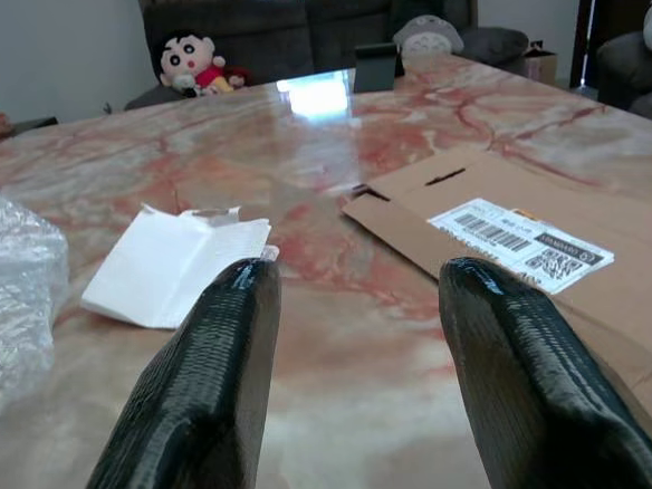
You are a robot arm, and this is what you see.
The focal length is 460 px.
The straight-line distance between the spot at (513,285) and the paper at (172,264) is 24.9 centimeters.
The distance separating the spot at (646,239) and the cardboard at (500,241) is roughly 8.0 centimeters.
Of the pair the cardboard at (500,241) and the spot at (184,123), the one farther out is the spot at (184,123).
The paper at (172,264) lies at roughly 29.2 centimeters from the camera.
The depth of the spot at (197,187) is 45.9 centimeters.
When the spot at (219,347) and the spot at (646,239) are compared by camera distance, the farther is the spot at (646,239).
